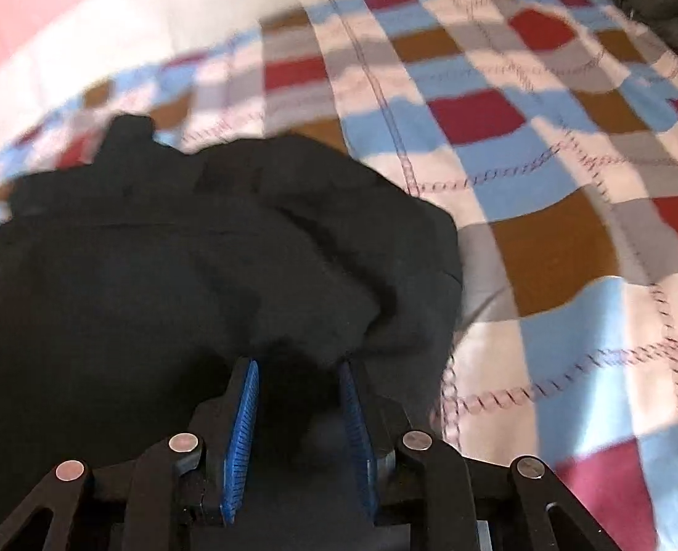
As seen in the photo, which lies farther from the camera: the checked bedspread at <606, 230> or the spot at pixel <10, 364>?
the checked bedspread at <606, 230>
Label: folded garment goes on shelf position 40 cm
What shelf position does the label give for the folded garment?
40 cm
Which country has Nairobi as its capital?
Nairobi is the capital of Kenya.
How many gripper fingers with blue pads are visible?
There are two gripper fingers with blue pads.
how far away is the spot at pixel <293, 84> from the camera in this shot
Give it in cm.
roughly 36.5 cm
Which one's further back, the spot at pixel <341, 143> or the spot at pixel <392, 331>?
the spot at pixel <341, 143>
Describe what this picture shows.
A two-fingered gripper with blue pads is held over a piece of black fabric lying on a multicoloured checked cover.
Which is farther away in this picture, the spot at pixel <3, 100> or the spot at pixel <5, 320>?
the spot at pixel <3, 100>
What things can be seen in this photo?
Black cloth, patchwork-patterned bedspread, gripper fingers
